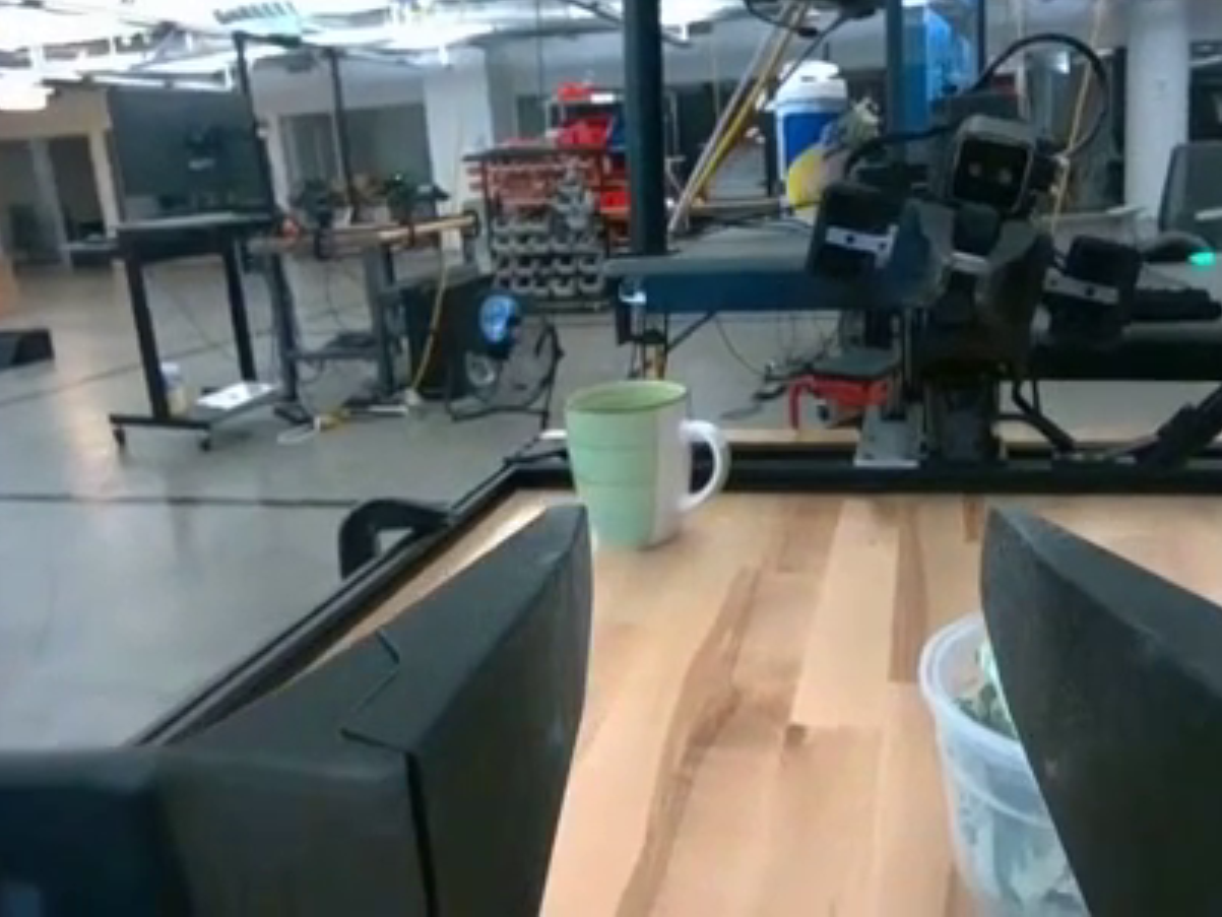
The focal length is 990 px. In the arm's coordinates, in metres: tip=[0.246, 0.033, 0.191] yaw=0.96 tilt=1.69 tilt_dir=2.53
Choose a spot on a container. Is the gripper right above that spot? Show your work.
Container: at (1013, 866)
Spot straight below the gripper: below the image
Error right in the image: about 0.076 m
Error up in the image: about 0.165 m
Image right, in the arm's axes = (cos(yaw), sin(yaw)) = (cos(0.96), sin(0.96)) = (0.574, 0.819)
Image up, in the arm's axes = (-sin(yaw), cos(yaw)) = (-0.819, 0.574)
Move = error right * image right + error up * image up = 0.076 * (0.574, 0.819) + 0.165 * (-0.819, 0.574) = (-0.092, 0.157) m
Goal = tip + move = (0.246, 0.033) + (-0.092, 0.157) = (0.154, 0.190) m
Length of the move = sqrt((-0.092)^2 + 0.157^2) = 0.182 m
Lined up (within 0.02 m)? 0.182 >= 0.02, so no
